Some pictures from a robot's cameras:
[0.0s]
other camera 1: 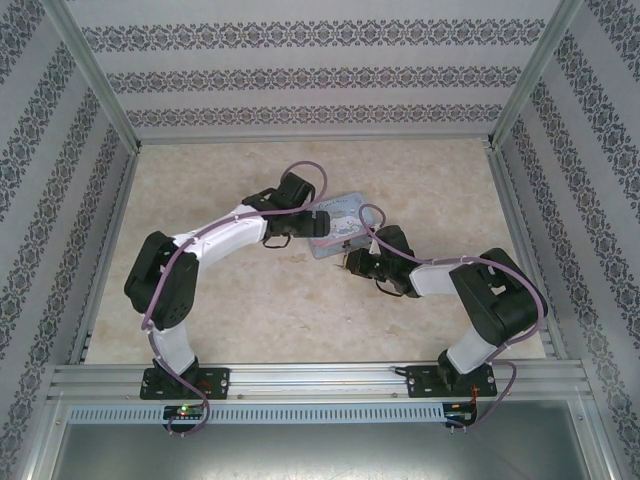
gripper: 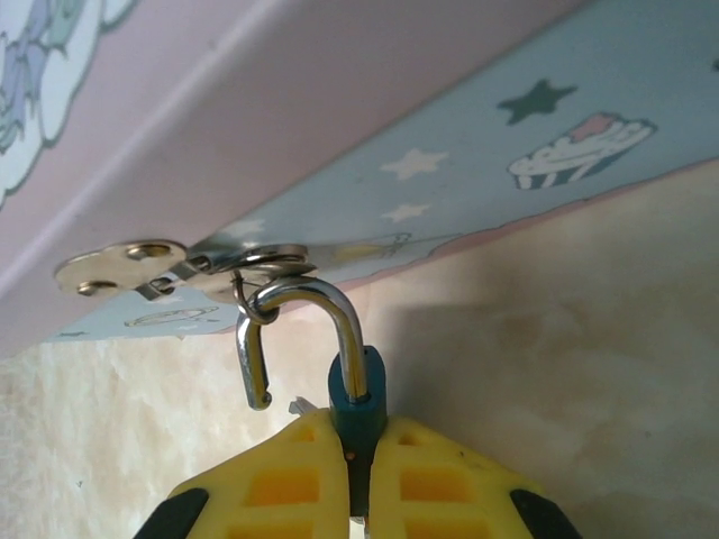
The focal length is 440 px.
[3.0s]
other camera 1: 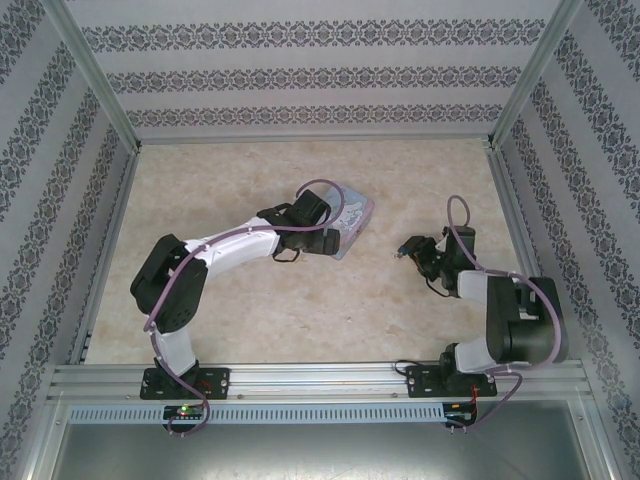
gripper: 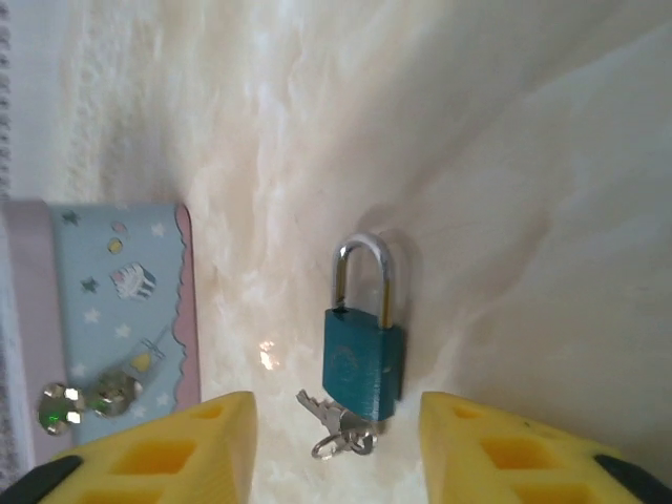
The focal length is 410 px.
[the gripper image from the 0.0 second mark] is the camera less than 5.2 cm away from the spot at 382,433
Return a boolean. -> false
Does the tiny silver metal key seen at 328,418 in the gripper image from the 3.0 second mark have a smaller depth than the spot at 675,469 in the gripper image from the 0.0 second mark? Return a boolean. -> false
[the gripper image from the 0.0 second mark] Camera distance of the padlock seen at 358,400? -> 8.2 cm
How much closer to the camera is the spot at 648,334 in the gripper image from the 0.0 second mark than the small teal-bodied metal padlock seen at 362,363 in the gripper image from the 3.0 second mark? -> 3.6 cm
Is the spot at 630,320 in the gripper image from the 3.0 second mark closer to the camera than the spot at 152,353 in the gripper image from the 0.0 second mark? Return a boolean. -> true
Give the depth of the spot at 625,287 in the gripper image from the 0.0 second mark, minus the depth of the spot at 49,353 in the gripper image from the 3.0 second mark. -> -9.4 cm
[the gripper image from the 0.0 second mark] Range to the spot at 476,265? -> 9.4 cm
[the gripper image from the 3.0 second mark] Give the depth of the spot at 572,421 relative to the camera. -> 8.0 cm
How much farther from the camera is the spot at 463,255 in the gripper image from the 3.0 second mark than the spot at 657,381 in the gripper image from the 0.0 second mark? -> 2.3 cm
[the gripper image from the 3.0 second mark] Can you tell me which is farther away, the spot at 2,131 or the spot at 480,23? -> the spot at 2,131
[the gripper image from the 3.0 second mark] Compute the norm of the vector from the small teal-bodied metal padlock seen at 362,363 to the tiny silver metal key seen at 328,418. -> 4.0 cm
